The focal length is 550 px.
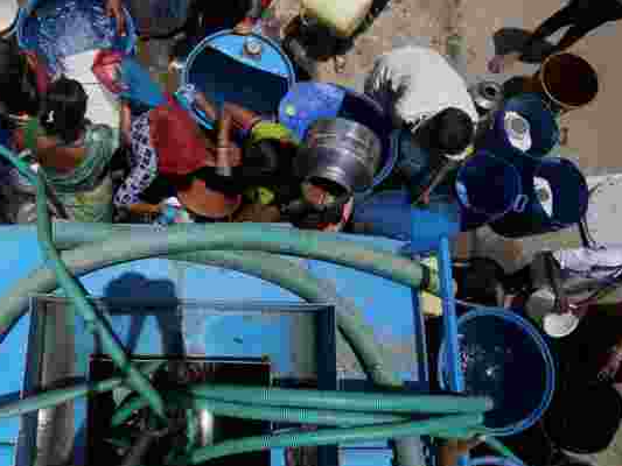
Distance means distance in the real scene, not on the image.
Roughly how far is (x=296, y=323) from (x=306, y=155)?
4.17 feet

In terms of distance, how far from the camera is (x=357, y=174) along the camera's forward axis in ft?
13.3

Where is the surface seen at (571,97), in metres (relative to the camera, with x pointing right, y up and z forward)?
(2.43, 1.33, 5.81)

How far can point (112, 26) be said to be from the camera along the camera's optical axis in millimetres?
4803

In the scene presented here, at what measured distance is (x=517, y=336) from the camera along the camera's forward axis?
16.0 ft

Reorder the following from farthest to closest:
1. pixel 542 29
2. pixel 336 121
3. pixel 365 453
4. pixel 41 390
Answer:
pixel 542 29 → pixel 336 121 → pixel 365 453 → pixel 41 390

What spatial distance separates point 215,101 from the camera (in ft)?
17.2

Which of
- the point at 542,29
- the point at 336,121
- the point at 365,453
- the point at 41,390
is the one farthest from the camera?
the point at 542,29

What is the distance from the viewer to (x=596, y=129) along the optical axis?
21.4ft

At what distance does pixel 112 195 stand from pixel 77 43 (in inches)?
76.8

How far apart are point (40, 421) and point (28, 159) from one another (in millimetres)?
1926

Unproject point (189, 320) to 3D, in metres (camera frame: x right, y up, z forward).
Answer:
(-0.73, -0.52, 3.24)

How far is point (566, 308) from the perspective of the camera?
16.5ft

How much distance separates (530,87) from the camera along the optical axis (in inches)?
234

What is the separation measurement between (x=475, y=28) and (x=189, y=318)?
5.06 metres

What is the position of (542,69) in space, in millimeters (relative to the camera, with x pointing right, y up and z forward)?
(2188, 1622, 5811)

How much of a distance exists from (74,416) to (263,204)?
2.15 meters

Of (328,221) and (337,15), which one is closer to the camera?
(328,221)

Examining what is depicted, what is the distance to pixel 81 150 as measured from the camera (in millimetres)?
3365

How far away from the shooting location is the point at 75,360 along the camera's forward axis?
2969 mm

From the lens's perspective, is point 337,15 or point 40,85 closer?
point 40,85

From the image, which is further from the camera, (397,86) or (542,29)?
(542,29)

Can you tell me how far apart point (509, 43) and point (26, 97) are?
5.39 metres
